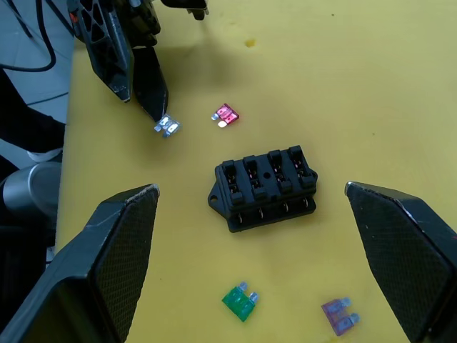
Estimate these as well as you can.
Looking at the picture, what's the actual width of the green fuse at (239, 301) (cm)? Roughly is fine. It's about 2 cm across.
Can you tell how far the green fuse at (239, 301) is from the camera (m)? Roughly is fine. It's 0.17 m away.
